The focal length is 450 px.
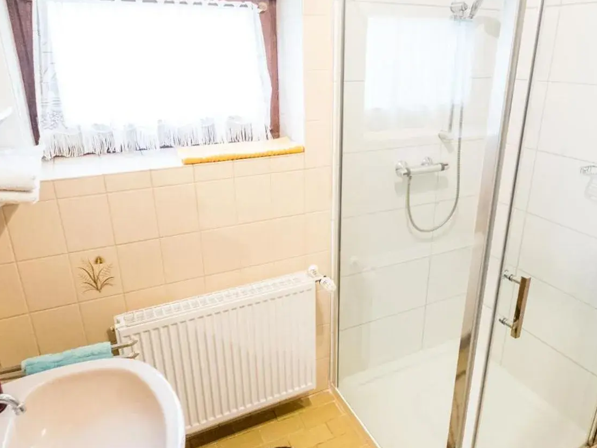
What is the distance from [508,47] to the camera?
92 cm

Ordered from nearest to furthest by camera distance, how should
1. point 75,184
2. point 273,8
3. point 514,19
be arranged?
point 514,19
point 75,184
point 273,8

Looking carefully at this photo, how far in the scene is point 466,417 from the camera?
1352 millimetres

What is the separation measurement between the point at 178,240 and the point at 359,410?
1115mm

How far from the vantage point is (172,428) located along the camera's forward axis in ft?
3.58

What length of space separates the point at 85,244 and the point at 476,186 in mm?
1249

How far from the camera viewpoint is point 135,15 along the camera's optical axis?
152cm

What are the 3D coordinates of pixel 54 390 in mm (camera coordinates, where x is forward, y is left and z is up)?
(1275, 651, -447)

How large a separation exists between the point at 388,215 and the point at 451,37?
709mm

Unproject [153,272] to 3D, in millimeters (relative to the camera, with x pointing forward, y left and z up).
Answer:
(1625, 502, -170)

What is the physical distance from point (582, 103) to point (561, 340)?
948 millimetres

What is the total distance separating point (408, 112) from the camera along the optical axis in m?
1.66

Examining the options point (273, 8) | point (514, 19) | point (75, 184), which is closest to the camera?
point (514, 19)

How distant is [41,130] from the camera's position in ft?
5.01

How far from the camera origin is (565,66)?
137 centimetres

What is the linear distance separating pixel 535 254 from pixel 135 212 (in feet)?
4.81

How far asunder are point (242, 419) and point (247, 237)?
88 cm

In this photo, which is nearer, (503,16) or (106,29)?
(503,16)

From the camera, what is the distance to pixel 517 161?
1.09 meters

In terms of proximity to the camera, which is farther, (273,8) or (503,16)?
(273,8)

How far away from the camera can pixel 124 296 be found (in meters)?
1.62

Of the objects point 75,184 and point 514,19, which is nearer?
point 514,19

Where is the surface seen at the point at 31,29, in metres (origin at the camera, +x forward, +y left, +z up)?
(1.47, 0.83, 0.61)
